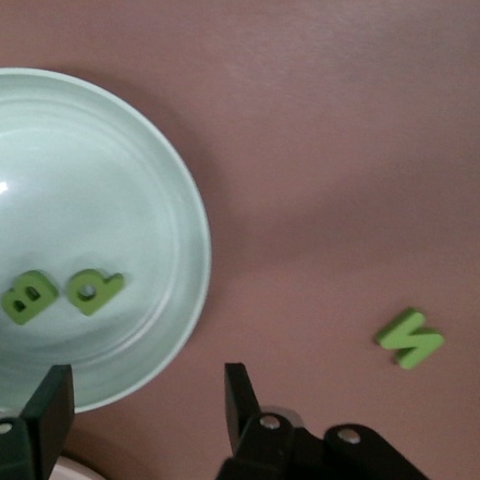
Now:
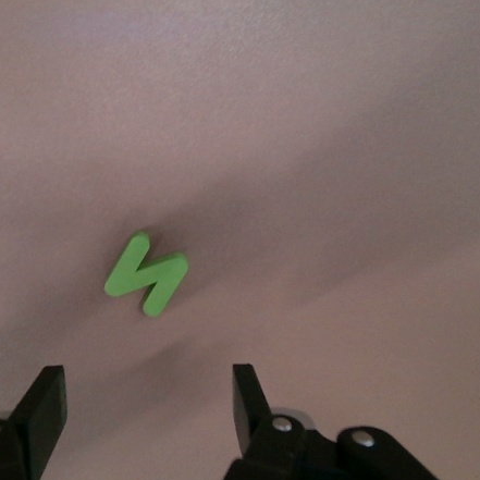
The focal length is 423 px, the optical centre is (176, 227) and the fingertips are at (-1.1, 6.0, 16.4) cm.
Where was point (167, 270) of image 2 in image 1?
[427, 340]
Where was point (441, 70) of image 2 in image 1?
out of view
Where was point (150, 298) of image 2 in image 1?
[407, 356]
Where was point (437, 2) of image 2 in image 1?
out of view
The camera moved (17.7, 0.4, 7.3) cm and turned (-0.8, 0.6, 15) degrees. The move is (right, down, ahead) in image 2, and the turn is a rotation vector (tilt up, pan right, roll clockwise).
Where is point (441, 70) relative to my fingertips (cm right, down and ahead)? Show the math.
Match in image 1: out of view, so can't triangulate
Depth by eye: about 19.0 cm
Right of the camera: about 12.1 cm
Down from the camera: about -7.1 cm
Offset = (right, down, depth) - fingertips = (12.1, -7.1, 19.0) - (-1.1, 6.0, 16.4) = (13.2, -13.1, 2.6) cm
Between the fingers? no
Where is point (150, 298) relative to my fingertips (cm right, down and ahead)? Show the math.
Match in image 1: (407, 356)
Lens distortion: small
With the camera's turn undone = (407, 356) rotated by (0.8, -0.6, -15) degrees = (425, 286)
Shift in x = 425 - 150 = 275 px
Pixels from centre = 425 - 176 = 249 px
Depth = (focal length * move right - pixels from centre * move ahead) / shift = (423 * 17.7 - 249 * 7.3) / 275 = (7487.1 - 1817.7) / 275 = 5669.4 / 275 = 20.6 cm
Right of the camera = (x - centre x) * depth / focal length = (150 - 176) * 20.6 / 423 = -1.3 cm
Down from the camera = (y - centre y) * depth / focal length = (298 - 227) * 20.6 / 423 = 3.5 cm
Offset = (right, down, depth) - fingertips = (-1.3, 3.5, 20.6) - (-1.1, 6.0, 16.4) = (-0.2, -2.5, 4.2) cm
Between the fingers? no
